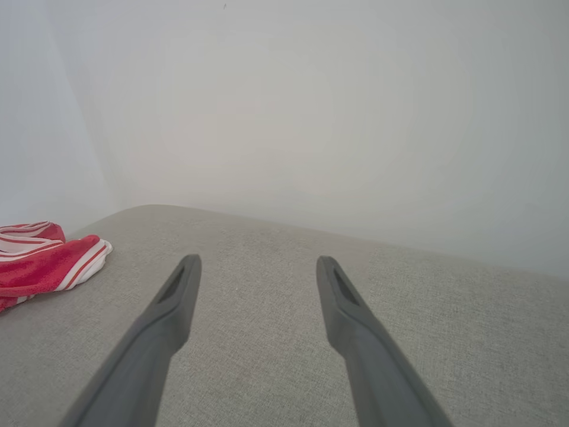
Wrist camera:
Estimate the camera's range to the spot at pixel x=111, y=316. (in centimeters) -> 28.7
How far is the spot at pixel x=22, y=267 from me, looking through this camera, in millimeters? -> 303
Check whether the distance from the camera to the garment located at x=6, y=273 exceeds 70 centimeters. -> no
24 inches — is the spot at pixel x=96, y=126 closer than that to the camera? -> no
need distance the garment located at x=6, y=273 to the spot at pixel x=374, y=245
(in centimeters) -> 44.7
